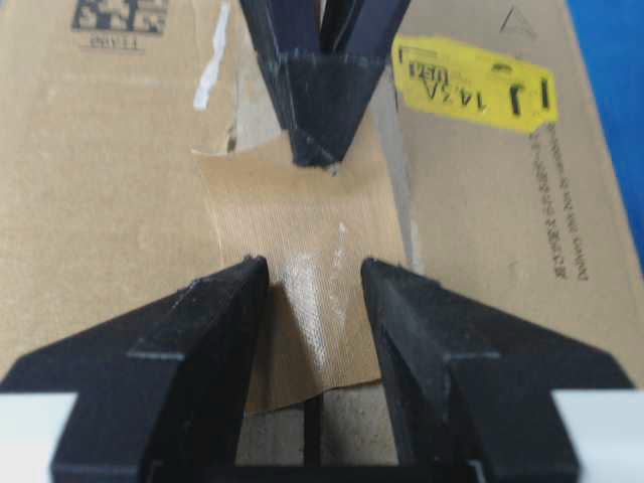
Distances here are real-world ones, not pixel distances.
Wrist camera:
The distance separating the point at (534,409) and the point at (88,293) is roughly 0.12m.
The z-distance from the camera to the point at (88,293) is 0.17m.
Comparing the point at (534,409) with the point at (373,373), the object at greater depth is the point at (373,373).
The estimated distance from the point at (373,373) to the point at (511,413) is 0.09m.
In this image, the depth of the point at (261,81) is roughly 0.21m.
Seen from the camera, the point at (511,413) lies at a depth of 0.08m.
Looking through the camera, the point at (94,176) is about 0.19m away.
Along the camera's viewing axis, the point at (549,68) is 0.23m out.
